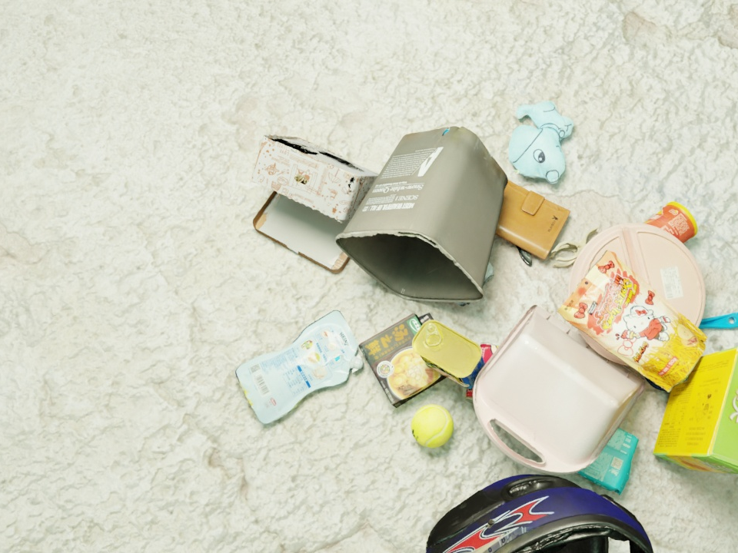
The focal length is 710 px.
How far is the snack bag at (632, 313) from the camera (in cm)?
106.6
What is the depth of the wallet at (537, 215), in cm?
119.9
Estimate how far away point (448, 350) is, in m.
1.018
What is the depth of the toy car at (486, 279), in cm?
117.1
